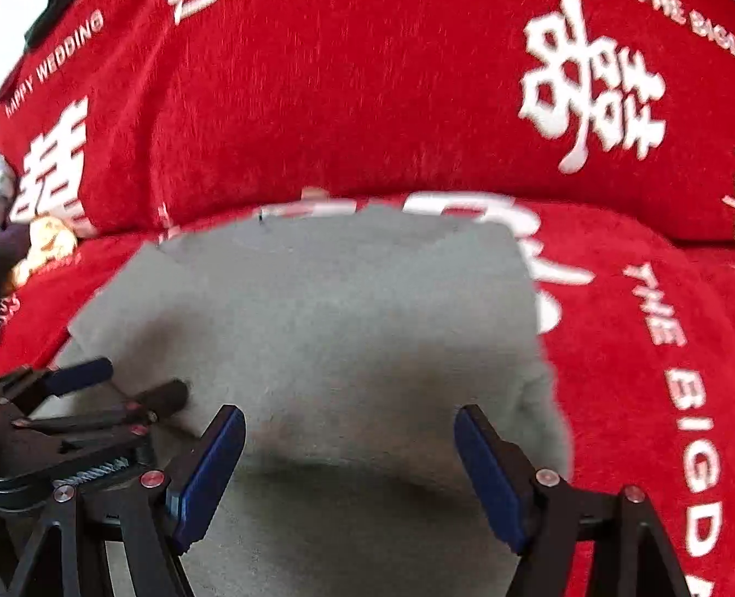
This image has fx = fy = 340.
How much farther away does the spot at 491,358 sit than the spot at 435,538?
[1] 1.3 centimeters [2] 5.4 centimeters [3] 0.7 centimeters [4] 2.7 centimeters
2
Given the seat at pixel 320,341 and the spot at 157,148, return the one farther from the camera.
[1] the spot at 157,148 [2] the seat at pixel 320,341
1
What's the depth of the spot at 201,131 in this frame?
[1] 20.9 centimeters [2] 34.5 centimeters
2
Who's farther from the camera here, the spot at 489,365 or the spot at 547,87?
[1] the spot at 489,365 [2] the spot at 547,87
2
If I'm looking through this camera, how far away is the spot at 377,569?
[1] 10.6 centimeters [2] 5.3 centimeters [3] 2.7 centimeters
1
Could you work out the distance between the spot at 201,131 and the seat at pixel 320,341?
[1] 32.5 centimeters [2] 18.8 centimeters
1
